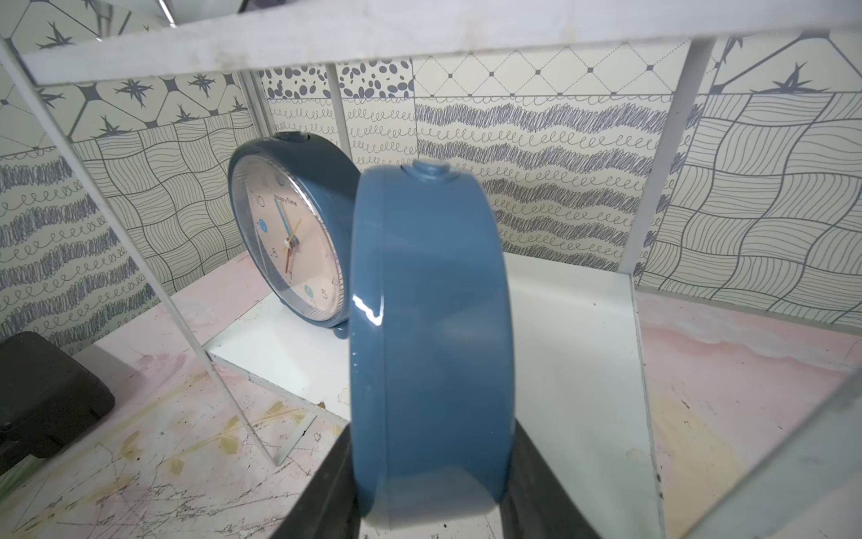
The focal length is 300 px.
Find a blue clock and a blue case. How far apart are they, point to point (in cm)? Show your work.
Blue clock: at (292, 174), depth ≈ 15.8 cm
Blue case: at (432, 352), depth ≈ 6.9 cm
Gap across the image ≈ 9.5 cm
Depth gap = 15.8 − 6.9 = 8.9 cm
Distance = √(gap across the image² + depth gap²) = √(9.5² + 8.9²) = 13.0 cm
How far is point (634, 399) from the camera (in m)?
0.17
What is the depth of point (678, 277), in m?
0.49
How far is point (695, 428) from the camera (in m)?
0.31
